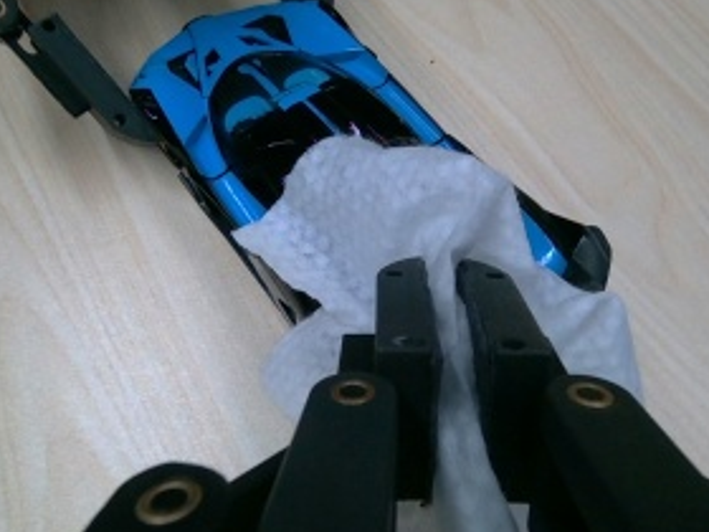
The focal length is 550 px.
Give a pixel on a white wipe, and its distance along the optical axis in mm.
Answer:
(406,219), 91 mm

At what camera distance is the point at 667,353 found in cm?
14.7

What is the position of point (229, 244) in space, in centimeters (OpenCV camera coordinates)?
(-3.6, -0.6, 16.1)

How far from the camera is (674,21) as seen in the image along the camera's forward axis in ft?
0.655

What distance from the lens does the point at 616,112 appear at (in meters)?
0.182

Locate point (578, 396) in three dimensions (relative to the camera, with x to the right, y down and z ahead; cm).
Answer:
(2.7, 1.6, 6.5)

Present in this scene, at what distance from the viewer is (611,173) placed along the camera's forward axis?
17.1 cm

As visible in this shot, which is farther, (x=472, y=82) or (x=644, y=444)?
(x=472, y=82)

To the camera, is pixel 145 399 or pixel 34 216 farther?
pixel 34 216

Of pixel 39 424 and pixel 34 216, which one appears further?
pixel 34 216

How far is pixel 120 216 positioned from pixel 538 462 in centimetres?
13.9

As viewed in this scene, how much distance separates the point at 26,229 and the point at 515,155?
0.149 metres

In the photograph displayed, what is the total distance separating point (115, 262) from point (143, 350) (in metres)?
0.028

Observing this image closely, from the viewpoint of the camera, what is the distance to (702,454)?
136 millimetres

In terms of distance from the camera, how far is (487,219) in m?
0.088

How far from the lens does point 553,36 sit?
196 millimetres

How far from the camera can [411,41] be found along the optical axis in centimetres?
19.5

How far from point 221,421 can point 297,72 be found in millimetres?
96
